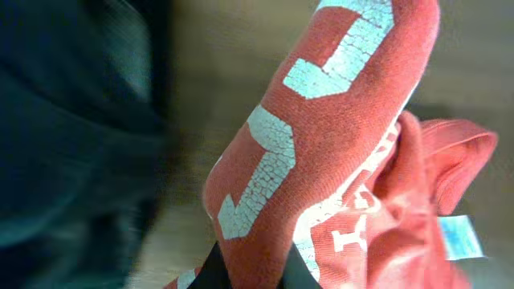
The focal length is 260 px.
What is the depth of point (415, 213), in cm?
19.2
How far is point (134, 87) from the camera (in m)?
0.19
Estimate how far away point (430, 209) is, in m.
0.20
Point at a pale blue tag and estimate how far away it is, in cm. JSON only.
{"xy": [462, 238], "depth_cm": 23.3}
